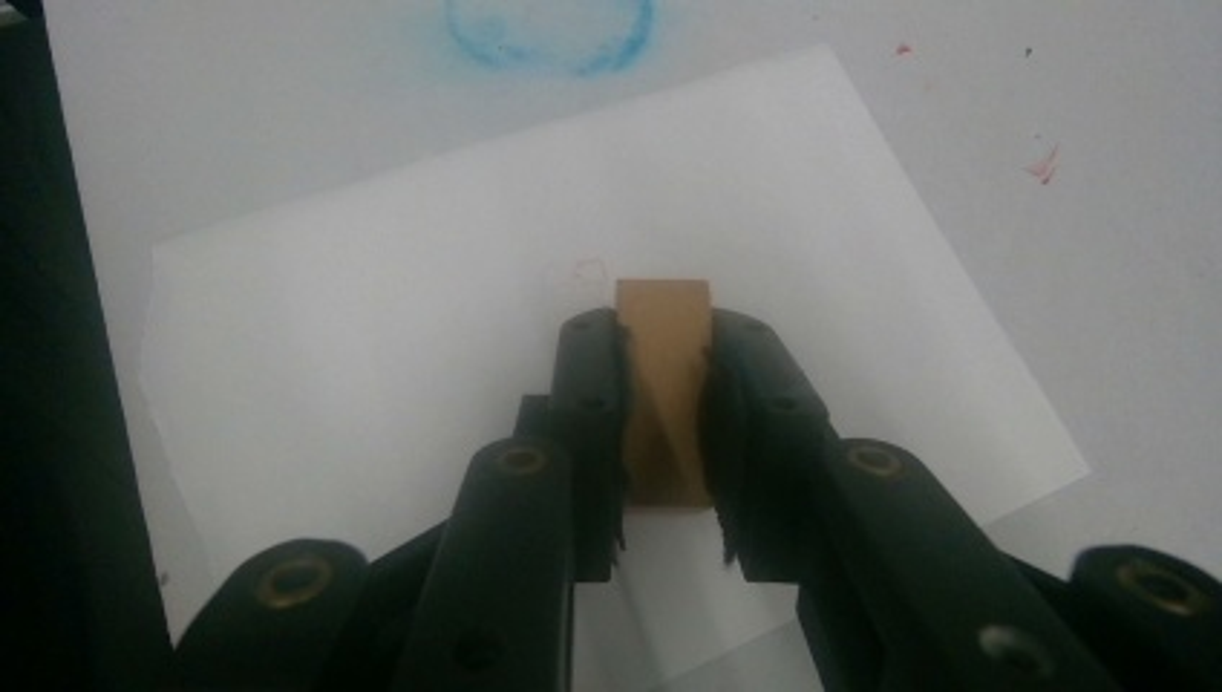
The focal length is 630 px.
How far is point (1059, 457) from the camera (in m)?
0.120
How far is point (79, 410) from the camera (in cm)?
11.1
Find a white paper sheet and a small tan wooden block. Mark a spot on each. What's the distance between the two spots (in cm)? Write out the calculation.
White paper sheet: at (358, 309), depth ~ 12.0 cm
Small tan wooden block: at (664, 309), depth ~ 9.9 cm
Gap across the image ~ 5.7 cm
Depth gap = 12.0 - 9.9 = 2.1 cm
Straight-line distance = sqrt(gap across the image**2 + depth gap**2) = sqrt(5.7**2 + 2.1**2) = 6.1 cm
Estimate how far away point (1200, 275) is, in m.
0.136
